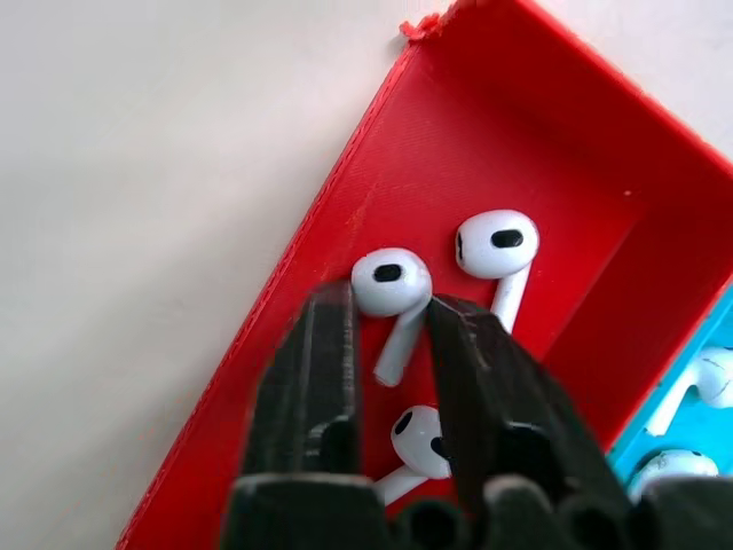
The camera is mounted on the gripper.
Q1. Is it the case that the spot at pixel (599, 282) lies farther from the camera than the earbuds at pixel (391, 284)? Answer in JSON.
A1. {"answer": true}

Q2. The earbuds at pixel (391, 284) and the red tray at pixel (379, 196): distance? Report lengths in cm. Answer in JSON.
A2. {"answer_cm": 2.5}

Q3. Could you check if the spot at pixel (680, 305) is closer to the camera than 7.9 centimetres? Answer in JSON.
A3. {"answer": false}

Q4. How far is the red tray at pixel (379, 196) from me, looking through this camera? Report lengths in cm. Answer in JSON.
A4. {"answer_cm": 10.9}

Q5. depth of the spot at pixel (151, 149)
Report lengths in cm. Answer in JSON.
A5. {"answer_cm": 10.1}

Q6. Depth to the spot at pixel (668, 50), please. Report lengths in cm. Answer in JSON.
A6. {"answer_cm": 11.0}

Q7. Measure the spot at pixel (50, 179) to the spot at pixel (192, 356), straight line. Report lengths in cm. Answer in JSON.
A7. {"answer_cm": 5.1}

